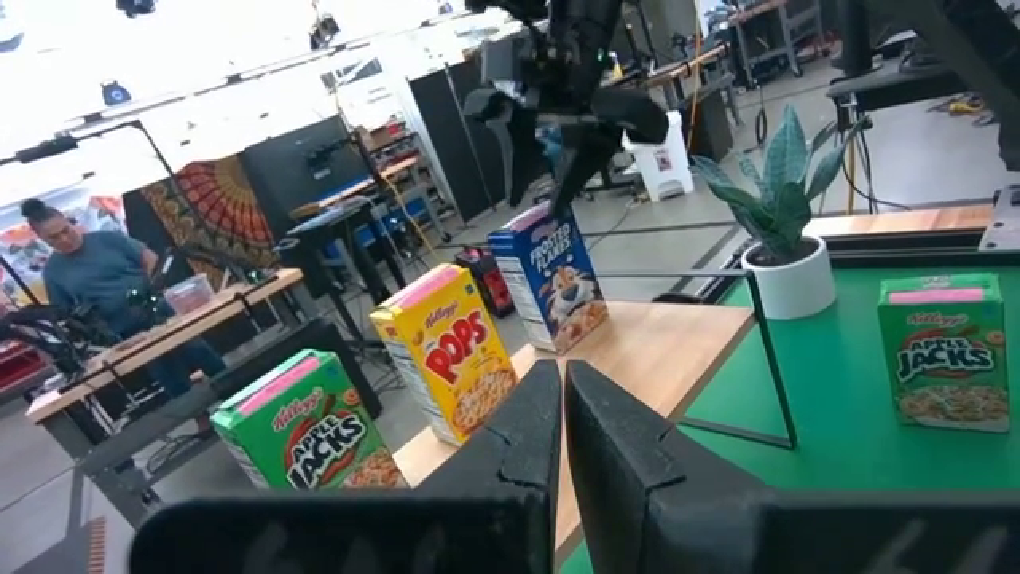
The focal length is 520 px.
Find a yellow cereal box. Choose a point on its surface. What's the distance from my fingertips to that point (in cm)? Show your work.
Where the fingertips would meet: pixel (562, 382), depth: about 11.0 cm
Yellow cereal box: pixel (434, 321), depth: about 37.8 cm
Ahead = object depth - fingertip depth = 37.8 - 11.0 = 26.8 cm
Right of the fingertips: about -6.9 cm
Down from the fingertips: about 0.2 cm
Straight-line distance = sqrt(ahead^2 + right^2 + down^2) = sqrt(26.8^2 + (-6.9)^2 + 0.2^2) = 27.7 cm
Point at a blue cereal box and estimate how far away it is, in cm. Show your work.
Position in the image: (536, 244)
Edges: (524, 214), (579, 340)
Span in the image = sqrt((579 - 524)^2 + (340 - 214)^2) = 137 px
Actual span: about 12.8 cm
Distance from the camera = focal length * actual span / span in the image = 520 * 12.8 / 137 = 48.6 cm
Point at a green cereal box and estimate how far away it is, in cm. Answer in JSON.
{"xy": [941, 311], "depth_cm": 38.1}
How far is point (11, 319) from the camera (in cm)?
258.5
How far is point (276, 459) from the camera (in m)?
0.308
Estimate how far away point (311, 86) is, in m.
5.129
